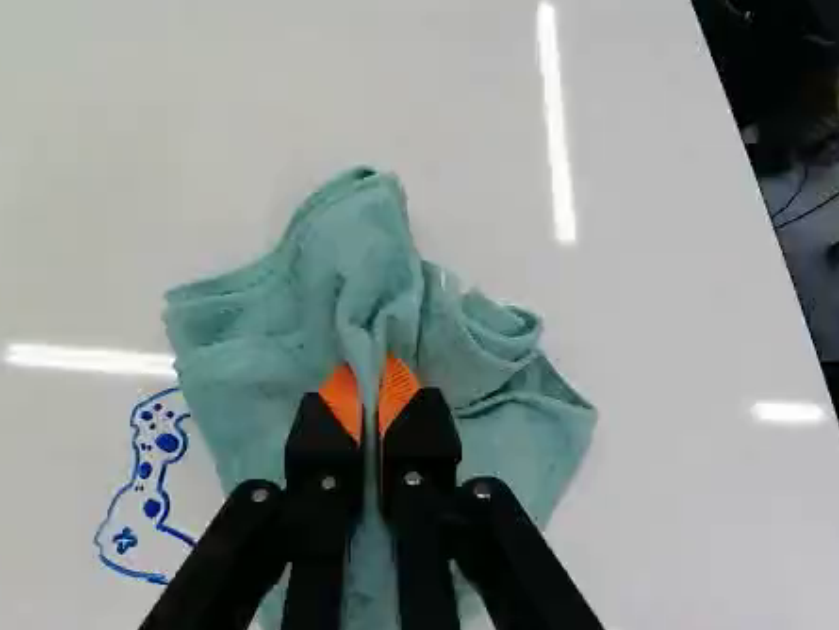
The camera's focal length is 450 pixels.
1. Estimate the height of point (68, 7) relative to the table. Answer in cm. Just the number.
0.0
